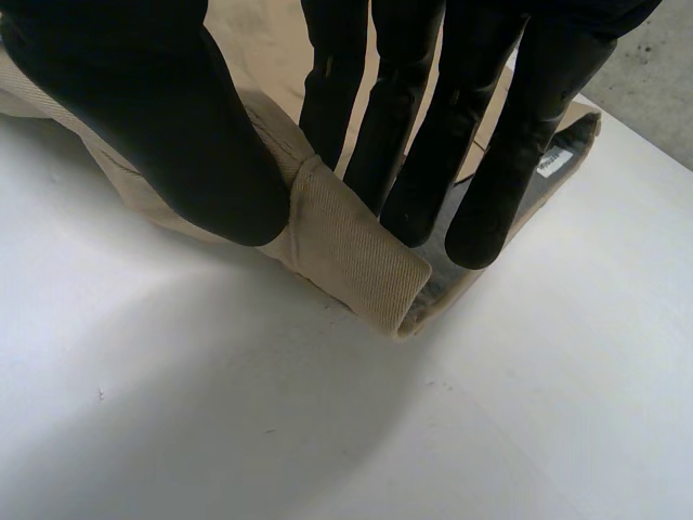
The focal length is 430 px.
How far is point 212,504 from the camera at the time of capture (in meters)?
0.111

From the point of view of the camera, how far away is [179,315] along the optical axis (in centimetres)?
14.2

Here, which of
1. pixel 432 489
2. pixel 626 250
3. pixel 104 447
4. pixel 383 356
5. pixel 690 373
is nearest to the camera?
pixel 104 447

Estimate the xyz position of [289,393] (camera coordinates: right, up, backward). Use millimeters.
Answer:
(-17, -45, -139)

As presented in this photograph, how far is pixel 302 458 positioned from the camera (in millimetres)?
127

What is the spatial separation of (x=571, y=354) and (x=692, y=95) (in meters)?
0.486

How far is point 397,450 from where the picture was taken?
13.9 cm

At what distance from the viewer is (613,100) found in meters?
0.549

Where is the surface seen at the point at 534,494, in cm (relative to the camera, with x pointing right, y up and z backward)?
(6.7, -8.3, -14.7)

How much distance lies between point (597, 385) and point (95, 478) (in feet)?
0.652

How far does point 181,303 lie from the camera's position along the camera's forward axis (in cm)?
14.5

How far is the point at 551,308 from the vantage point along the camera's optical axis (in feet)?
0.719

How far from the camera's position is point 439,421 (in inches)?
5.97

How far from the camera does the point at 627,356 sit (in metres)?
0.215

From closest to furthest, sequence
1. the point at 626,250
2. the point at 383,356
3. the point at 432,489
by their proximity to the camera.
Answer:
the point at 432,489
the point at 383,356
the point at 626,250

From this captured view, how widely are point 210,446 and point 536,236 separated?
0.729 ft

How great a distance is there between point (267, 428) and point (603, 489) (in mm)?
129

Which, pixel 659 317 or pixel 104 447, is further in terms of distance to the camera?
pixel 659 317

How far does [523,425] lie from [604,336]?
90 mm

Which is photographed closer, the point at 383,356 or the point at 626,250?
the point at 383,356

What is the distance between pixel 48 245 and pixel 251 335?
74 mm

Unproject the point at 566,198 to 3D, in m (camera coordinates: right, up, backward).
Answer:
(0.168, 0.043, -0.317)
